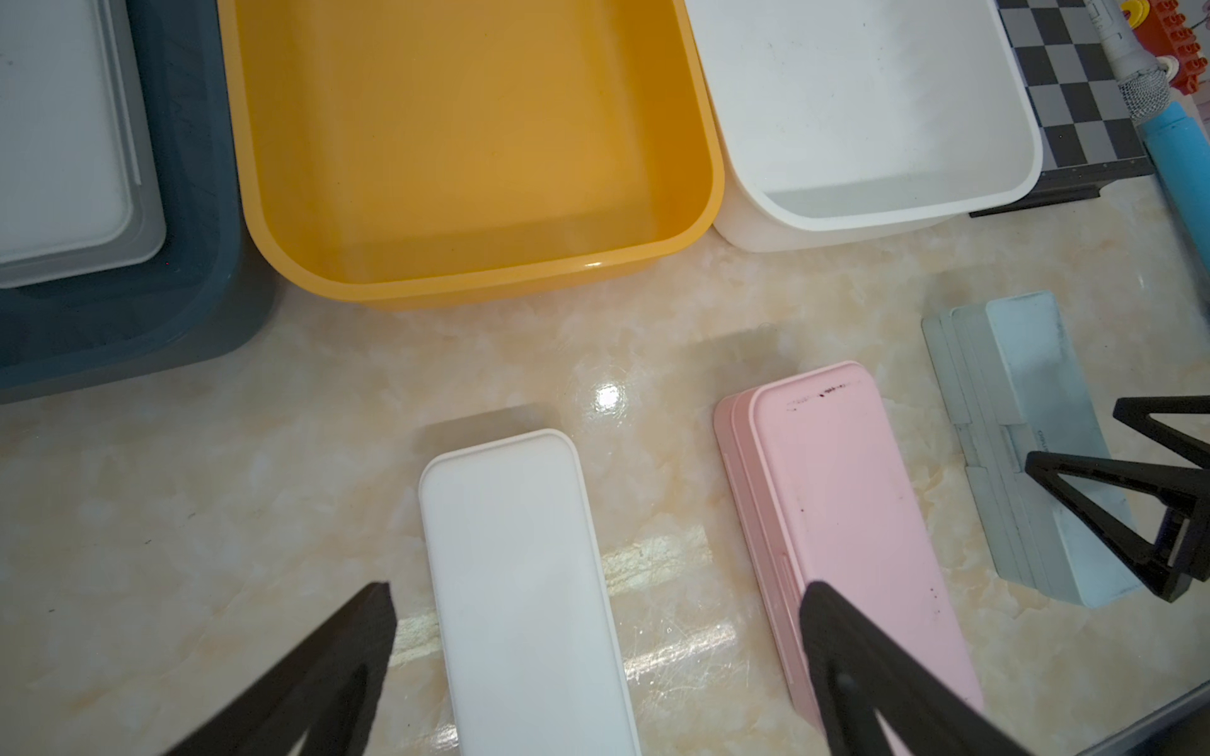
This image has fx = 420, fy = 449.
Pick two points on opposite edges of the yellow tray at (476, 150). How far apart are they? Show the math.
Actual size ≈ 24.7 cm
Opposite edges: (237, 154), (720, 154)
Size in pixels = 720 − 237 = 483 px
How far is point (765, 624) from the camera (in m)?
0.278
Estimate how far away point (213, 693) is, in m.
0.220
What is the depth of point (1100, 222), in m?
0.394
